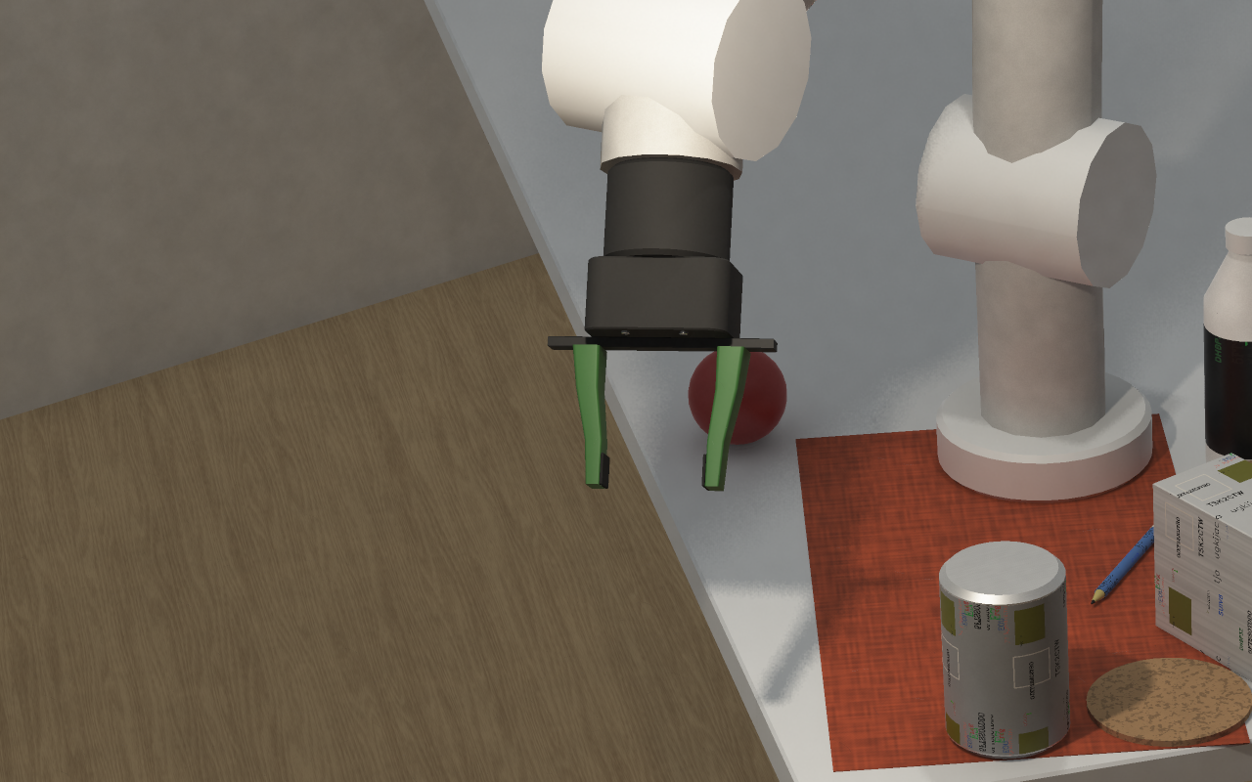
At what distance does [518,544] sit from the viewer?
491.6cm

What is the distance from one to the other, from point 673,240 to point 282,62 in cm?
277.8

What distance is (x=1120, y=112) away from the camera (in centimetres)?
352.8

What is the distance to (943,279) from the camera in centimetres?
327.6

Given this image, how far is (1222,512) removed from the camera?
271.3 centimetres

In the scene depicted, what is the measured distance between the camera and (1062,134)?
2872mm

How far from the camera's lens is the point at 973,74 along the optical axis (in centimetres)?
288.9

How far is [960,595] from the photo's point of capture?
2630 millimetres

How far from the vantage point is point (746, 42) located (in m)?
2.592

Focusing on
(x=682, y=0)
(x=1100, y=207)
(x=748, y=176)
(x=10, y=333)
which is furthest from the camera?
(x=10, y=333)

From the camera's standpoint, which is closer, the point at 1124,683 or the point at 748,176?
the point at 1124,683

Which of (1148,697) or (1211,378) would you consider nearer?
(1148,697)

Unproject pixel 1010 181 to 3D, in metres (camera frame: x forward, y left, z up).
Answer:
(2.879, -0.244, 0.133)

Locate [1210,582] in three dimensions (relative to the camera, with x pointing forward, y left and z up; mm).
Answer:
(2733, -352, -115)

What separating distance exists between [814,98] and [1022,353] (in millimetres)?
699

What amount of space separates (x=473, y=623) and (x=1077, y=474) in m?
1.889

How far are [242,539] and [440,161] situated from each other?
69.9cm

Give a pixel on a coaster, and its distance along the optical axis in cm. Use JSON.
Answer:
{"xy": [1169, 702], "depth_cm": 270.6}
